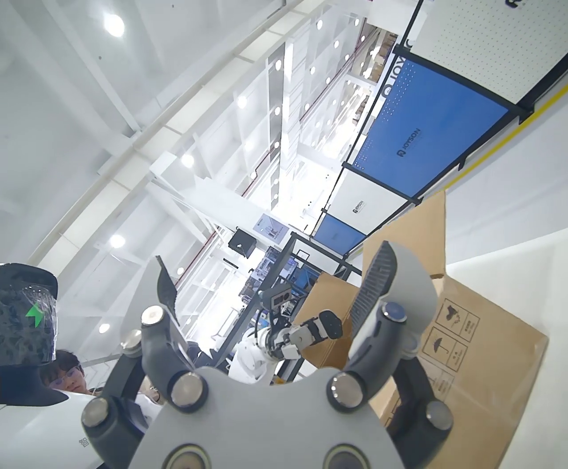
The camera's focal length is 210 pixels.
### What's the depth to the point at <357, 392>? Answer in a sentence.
It's 0.06 m away.

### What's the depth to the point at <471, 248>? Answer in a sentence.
It's 1.49 m away.

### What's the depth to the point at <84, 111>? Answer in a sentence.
It's 2.92 m away.

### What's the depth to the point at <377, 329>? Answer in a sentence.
It's 0.07 m away.

